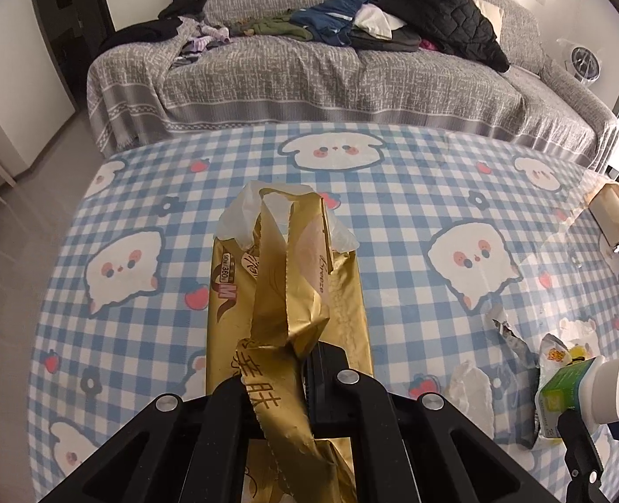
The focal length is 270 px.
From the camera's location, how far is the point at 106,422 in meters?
0.142

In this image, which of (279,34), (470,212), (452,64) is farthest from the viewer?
(279,34)

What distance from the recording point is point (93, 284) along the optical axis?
0.209m

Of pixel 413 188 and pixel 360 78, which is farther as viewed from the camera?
pixel 360 78

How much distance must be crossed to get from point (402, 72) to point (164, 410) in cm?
90.4

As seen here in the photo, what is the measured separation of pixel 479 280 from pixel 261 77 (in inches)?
30.48

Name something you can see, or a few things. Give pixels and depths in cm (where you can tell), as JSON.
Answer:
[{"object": "bottle", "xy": [585, 391]}, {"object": "checked tablecloth", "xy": [410, 202], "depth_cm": 25.6}, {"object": "gold tissue pack", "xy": [289, 281], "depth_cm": 7.7}]

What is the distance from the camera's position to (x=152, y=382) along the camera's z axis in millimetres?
166

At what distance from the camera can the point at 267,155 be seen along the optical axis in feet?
0.968

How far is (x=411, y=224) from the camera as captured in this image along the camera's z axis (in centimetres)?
24.2

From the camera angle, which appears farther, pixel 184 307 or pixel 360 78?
pixel 360 78

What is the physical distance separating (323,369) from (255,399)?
0.96 inches

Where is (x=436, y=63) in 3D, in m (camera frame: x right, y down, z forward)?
(0.426, -0.621, 0.661)

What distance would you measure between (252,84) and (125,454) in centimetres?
86.5

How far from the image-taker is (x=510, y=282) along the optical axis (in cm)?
20.8

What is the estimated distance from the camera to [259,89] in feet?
2.319

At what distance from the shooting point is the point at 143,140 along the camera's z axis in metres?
0.770

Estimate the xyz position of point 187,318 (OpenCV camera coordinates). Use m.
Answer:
(-0.097, 0.053, 0.195)
